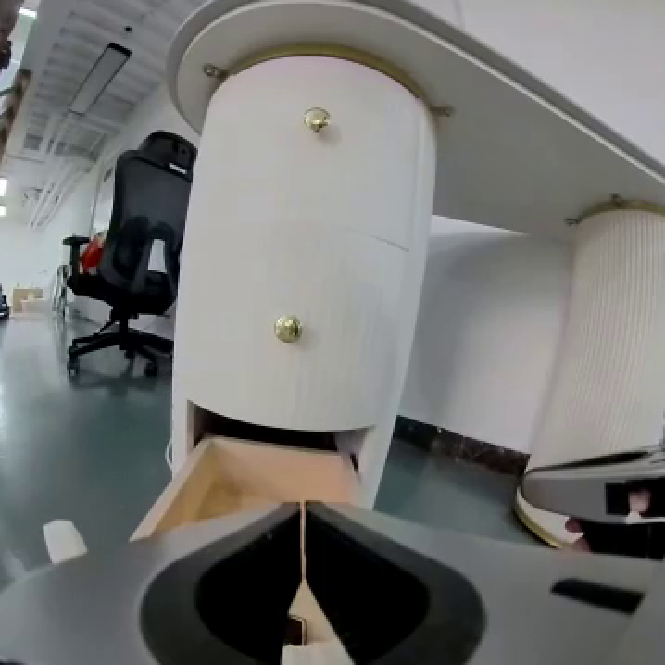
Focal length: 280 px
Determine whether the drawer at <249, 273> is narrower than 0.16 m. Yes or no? No
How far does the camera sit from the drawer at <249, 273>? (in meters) Approx. 0.28 m
